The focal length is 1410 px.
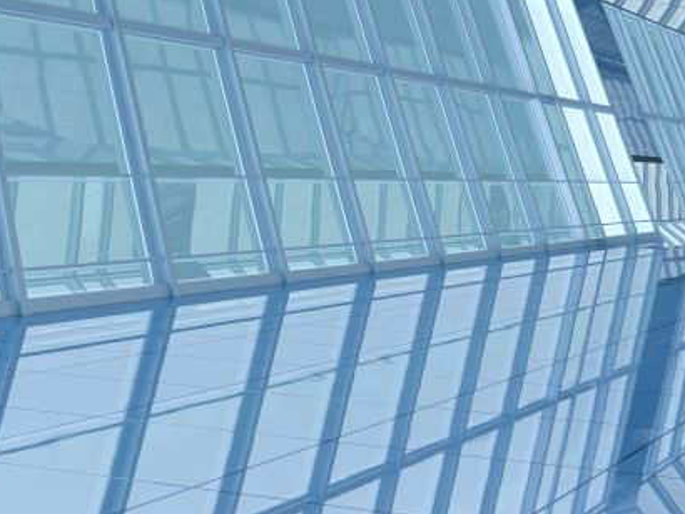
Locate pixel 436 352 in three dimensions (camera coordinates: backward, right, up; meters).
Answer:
(-8.57, 0.51, -0.48)

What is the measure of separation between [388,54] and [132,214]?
335 inches

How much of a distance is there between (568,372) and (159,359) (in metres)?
2.09

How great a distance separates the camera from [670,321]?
10.8 m

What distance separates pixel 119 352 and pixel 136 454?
2.98 m

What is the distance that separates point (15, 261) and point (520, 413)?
4.97 metres

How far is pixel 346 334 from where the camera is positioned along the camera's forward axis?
373 inches

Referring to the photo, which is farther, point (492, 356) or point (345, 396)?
point (492, 356)

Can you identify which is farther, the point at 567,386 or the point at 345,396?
the point at 567,386

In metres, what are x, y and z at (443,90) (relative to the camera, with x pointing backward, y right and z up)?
(-19.63, 1.38, 2.15)

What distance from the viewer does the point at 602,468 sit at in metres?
5.33

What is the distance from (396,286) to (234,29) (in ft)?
86.3

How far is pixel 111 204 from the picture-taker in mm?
41135

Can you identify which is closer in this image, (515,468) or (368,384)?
(515,468)

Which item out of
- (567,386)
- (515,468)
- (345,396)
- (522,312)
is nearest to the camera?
(515,468)

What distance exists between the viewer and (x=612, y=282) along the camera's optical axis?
579 inches

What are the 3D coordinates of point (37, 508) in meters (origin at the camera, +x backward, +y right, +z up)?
(-4.50, -0.88, -0.68)

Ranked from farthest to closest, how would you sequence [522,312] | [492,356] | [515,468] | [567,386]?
[522,312], [492,356], [567,386], [515,468]

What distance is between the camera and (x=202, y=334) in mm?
9317

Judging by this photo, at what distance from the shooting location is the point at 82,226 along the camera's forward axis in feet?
137

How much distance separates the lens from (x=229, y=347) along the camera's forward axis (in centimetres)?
863

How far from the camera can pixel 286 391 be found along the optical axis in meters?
6.96

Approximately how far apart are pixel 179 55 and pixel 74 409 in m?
34.4
